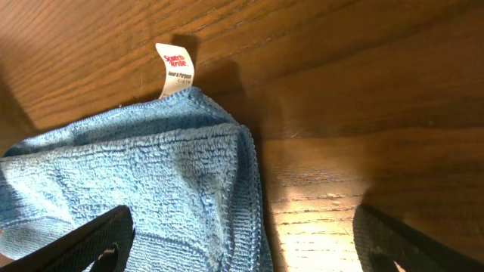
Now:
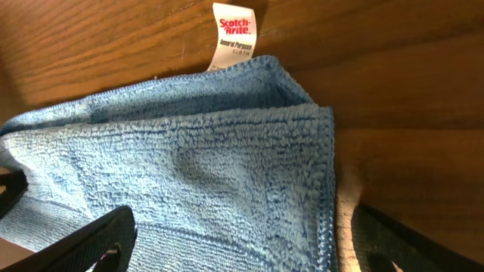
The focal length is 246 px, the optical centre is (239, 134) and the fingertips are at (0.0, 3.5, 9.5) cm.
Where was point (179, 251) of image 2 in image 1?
[149, 255]
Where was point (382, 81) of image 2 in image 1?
[286, 100]
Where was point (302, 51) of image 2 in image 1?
[227, 78]
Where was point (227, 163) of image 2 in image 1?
[173, 174]
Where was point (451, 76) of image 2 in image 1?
[333, 94]
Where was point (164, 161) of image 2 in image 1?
[127, 175]
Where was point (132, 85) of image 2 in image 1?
[104, 113]
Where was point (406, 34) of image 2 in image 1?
[298, 61]
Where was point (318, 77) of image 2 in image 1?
[241, 99]
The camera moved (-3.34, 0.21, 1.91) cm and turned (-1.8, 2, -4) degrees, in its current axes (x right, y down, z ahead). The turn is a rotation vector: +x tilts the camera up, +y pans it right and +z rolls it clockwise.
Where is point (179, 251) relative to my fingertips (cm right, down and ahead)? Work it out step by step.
Match in image 1: (149, 255)
Lens distortion: small
Corrected for the turn = (149, 255) rotated by (1.8, -2, 4) degrees = (133, 240)
Parallax in x = 133 - 179 = -46 px
Pixels from centre = 133 - 239 = -106 px
Depth = (focal length * move right - pixels from centre * move ahead) / parallax = (246 * (-3.34) - (-106) * 1.91) / (-46) = (-821.64 - (-202.46)) / (-46) = -619.18 / (-46) = 13.5 cm
Right of the camera = (x - centre x) * depth / focal length = (179 - 239) * 13.5 / 246 = -3.3 cm
Down from the camera = (y - centre y) * depth / focal length = (251 - 134) * 13.5 / 246 = 6.4 cm
Offset = (right, down, depth) - fingertips = (-3.3, 6.4, 13.5) - (0.0, 3.5, 9.5) = (-3.3, 2.9, 4.0) cm
If I closed now, would that point be between the fingertips? no
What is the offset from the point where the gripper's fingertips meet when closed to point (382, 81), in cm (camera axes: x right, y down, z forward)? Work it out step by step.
Match in image 1: (286, 100)
Lens distortion: small
Corrected for the turn = (286, 100) rotated by (1.8, -2, 4) degrees = (280, 95)
Parallax in x = 280 - 382 = -102 px
Pixels from centre = 280 - 239 = 41 px
Depth = (focal length * move right - pixels from centre * move ahead) / parallax = (246 * (-3.34) - 41 * 1.91) / (-102) = (-821.64 - 78.31) / (-102) = -899.95 / (-102) = 8.8 cm
Right of the camera = (x - centre x) * depth / focal length = (382 - 239) * 8.8 / 246 = 5.1 cm
Down from the camera = (y - centre y) * depth / focal length = (81 - 134) * 8.8 / 246 = -1.9 cm
Offset = (right, down, depth) - fingertips = (5.1, -1.9, 8.8) - (0.0, 3.5, 9.5) = (5.1, -5.4, -0.7) cm
If I closed now, would that point be between the fingertips? no
